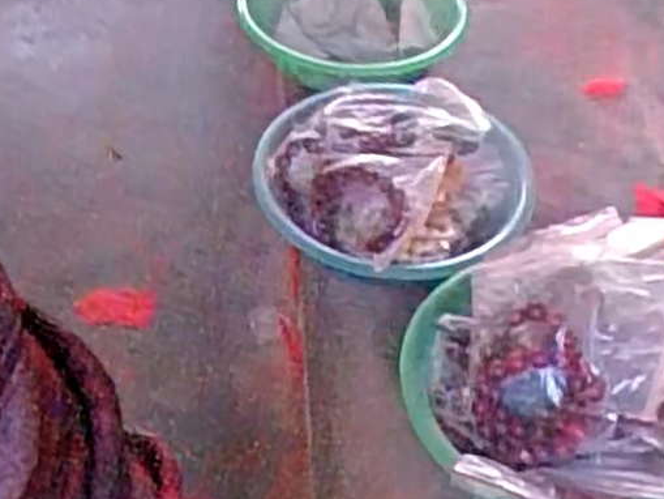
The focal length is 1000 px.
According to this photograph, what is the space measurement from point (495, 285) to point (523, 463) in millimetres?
137

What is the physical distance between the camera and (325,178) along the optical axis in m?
0.86

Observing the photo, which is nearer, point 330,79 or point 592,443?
point 592,443

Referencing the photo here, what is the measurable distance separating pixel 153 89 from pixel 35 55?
8.29 inches

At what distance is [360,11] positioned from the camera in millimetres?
1144

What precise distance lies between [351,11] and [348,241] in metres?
0.41

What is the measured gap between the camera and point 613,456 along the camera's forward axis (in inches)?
25.74

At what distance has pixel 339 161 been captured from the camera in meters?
0.86

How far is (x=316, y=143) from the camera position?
2.856 feet

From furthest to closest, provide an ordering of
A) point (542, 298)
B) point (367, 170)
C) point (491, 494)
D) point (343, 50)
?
point (343, 50)
point (367, 170)
point (542, 298)
point (491, 494)

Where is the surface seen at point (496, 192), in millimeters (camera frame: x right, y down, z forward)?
(150, -52, 906)

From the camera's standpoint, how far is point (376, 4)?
3.787 feet

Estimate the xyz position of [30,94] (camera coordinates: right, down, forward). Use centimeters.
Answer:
(-45.2, -23.2, 151.5)

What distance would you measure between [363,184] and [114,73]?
77.4 cm

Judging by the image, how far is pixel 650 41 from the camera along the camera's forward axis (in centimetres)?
116.7

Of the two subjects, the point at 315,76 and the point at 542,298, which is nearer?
the point at 542,298

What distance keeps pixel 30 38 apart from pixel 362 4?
658mm

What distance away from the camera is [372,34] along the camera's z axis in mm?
1130

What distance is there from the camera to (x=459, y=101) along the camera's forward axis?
927mm

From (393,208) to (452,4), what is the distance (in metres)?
0.38

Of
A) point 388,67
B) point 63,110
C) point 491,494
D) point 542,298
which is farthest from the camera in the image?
point 63,110

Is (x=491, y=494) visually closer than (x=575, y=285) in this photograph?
Yes

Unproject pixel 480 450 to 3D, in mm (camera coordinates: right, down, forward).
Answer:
(102, 137, 680)
